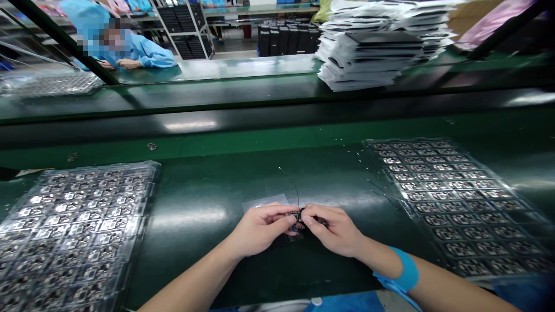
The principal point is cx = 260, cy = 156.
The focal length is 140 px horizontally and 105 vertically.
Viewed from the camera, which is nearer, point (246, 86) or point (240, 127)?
point (240, 127)

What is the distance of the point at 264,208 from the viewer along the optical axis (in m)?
0.23

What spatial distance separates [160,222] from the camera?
0.31 meters

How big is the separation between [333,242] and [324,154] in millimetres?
282

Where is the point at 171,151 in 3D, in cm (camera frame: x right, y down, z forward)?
(-28.2, -2.3, 44.0)

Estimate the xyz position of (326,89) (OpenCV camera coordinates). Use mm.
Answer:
(363, -489, 755)

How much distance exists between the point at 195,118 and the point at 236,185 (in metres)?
0.40

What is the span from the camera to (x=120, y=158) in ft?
1.38

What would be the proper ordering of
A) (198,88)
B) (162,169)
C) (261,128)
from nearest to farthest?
(162,169), (261,128), (198,88)

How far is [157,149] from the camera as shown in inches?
17.56

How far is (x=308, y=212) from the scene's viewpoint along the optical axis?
9.03 inches

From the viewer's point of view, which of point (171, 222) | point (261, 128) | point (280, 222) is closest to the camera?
point (280, 222)

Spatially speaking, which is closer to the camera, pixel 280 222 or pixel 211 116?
pixel 280 222

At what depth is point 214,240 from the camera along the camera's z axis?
11.26 inches

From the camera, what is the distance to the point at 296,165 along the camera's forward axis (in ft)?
1.27

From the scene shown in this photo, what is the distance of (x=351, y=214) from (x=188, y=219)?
366mm

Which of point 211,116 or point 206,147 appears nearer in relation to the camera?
point 206,147

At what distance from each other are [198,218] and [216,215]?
0.04m

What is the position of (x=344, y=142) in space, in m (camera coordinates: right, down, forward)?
(0.268, -0.062, 0.438)

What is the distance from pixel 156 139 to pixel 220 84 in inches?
20.27

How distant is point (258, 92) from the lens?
706 millimetres

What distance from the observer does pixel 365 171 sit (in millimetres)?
371

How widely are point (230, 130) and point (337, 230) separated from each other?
0.47m
